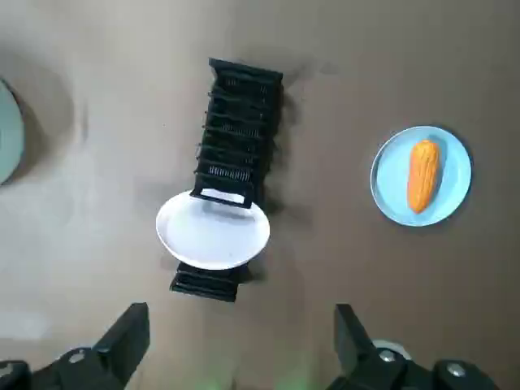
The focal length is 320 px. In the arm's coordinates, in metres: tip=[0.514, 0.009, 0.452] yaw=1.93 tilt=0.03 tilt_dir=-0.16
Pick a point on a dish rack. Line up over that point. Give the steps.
Dish rack: at (244, 107)
Spot straight below the gripper: (260, 191)
Error right in the image ≈ -0.025 m
Error up in the image ≈ 0.152 m
Image right, in the arm's axes = (cos(yaw), sin(yaw)) = (cos(1.93), sin(1.93)) = (-0.352, 0.936)
Image up, in the arm's axes = (-sin(yaw), cos(yaw)) = (-0.936, -0.352)
Move = error right · image right + error up · image up = -0.025 · (-0.352, 0.936) + 0.152 · (-0.936, -0.352) = (-0.133, -0.077) m
Goal = tip + move = (0.514, 0.009) + (-0.133, -0.077) = (0.381, -0.068) m
Distance to move = √((-0.133)² + (-0.077)²) = 0.154 m
Lined up already (within 0.02 m)? 0.154 ≥ 0.02, so no
